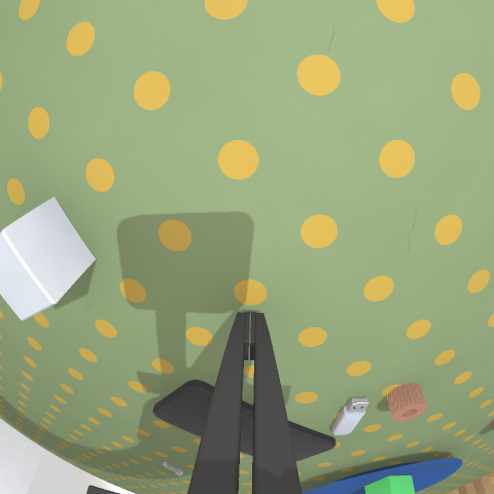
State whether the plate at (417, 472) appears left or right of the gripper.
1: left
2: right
2
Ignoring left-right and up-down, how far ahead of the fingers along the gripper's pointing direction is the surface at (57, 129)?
1.5 centimetres
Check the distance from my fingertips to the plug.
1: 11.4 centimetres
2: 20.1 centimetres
1
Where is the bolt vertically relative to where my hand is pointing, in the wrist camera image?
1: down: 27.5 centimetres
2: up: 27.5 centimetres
1
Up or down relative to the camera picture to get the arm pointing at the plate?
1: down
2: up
1
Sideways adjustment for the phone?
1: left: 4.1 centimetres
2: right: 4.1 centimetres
1
